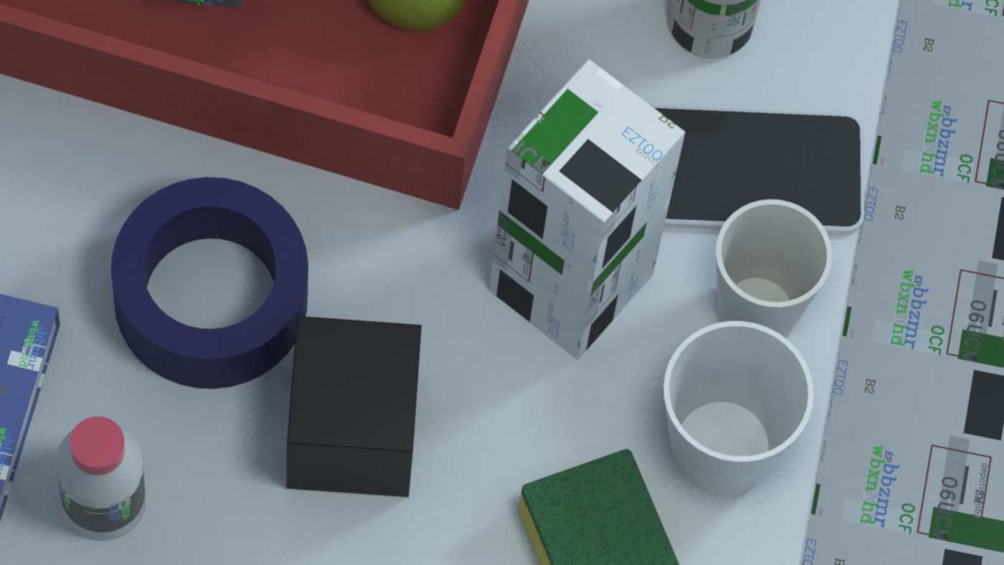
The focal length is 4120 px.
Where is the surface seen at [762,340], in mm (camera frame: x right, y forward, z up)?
(147, 2326, -33)

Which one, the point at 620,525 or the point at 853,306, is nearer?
the point at 620,525

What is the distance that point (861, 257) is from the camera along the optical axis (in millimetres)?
3438

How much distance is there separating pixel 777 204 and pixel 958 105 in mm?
1175

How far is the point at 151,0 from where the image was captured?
8.118ft

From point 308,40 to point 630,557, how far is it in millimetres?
384

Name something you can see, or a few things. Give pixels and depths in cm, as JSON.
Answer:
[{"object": "cup", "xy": [770, 264], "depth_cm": 240.8}, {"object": "box", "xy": [584, 208], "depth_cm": 221.9}]

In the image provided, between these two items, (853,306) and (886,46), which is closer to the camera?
(886,46)

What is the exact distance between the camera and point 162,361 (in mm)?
2361

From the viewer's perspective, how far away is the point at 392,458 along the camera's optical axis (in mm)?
2307

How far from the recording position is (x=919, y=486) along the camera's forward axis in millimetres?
3363

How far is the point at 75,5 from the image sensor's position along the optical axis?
2.470 metres

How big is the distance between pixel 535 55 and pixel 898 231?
102.5 cm

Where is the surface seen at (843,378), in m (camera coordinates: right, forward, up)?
(0.281, 3.396, -0.079)

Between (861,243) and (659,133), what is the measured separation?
122.7 cm

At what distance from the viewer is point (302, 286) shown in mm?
2360

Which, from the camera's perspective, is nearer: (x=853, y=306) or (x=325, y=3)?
(x=325, y=3)

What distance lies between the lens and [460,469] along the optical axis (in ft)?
7.788
